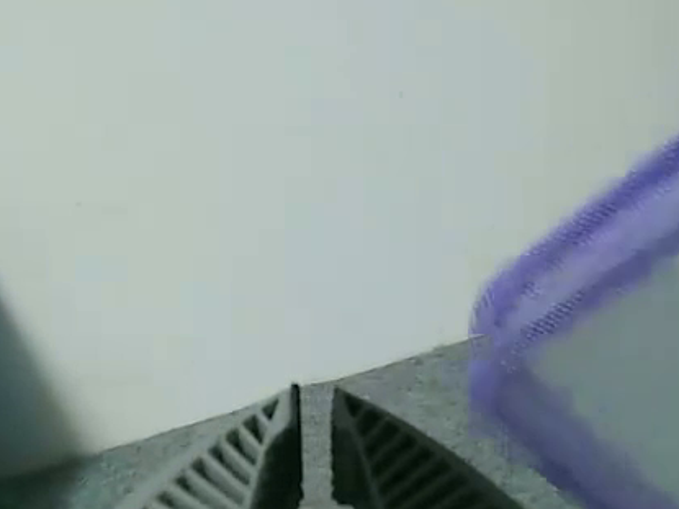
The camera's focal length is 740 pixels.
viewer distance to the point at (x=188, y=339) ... 531mm
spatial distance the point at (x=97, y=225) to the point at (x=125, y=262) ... 31mm
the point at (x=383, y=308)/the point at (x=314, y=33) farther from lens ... the point at (x=383, y=308)
